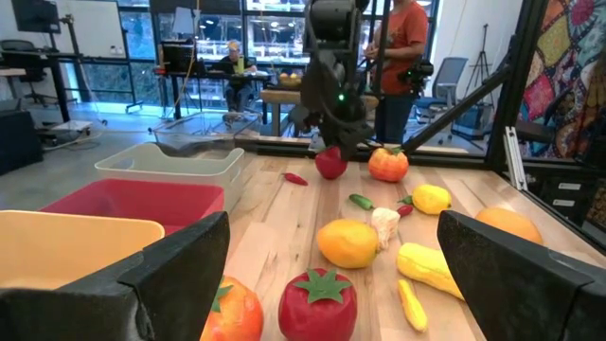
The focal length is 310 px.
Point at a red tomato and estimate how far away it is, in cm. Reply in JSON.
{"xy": [318, 321], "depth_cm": 23.0}
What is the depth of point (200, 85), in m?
3.996
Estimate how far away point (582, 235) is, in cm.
46.3
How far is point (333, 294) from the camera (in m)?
0.240
